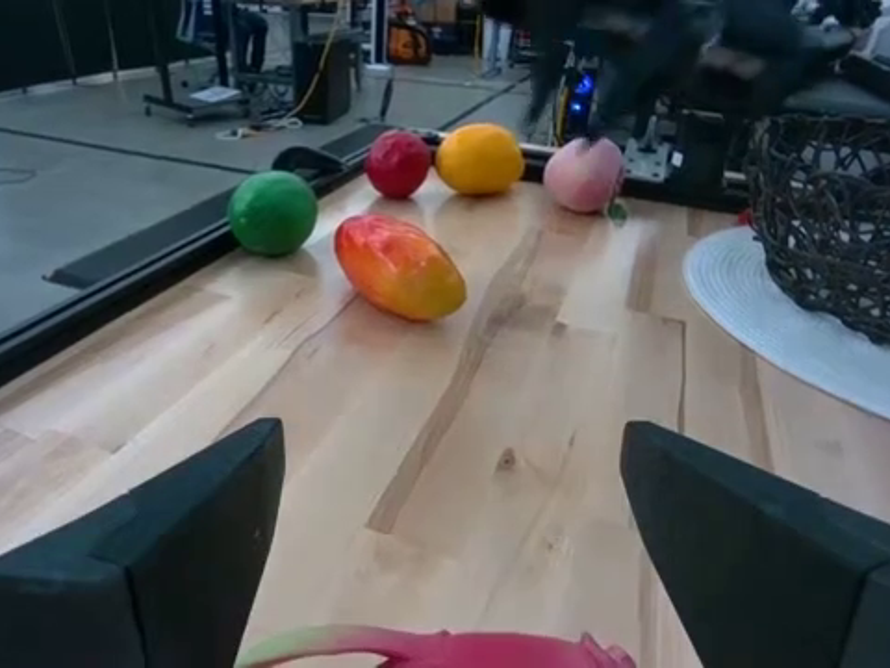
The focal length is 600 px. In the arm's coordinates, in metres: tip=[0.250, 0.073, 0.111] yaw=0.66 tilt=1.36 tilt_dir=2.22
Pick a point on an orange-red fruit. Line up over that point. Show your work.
Orange-red fruit: pixel (401, 266)
Where the gripper would land: below the picture
Offset right in the picture ≈ -0.006 m
Offset up in the picture ≈ 0.281 m
Picture right, in the arm's axes = (cos(yaw), sin(yaw)) = (cos(0.66), sin(0.66)) = (0.790, 0.613)
Picture up, in the arm's axes = (-sin(yaw), cos(yaw)) = (-0.613, 0.790)
Move = offset right × picture right + offset up × picture up = -0.006 × (0.790, 0.613) + 0.281 × (-0.613, 0.790) = (-0.177, 0.218) m
Goal = tip + move = (0.250, 0.073) + (-0.177, 0.218) = (0.073, 0.291) m
Distance to move = √((-0.177)² + 0.218²) = 0.281 m
Lined up before moving (within 0.02 m)? 0.281 ≥ 0.02, so no
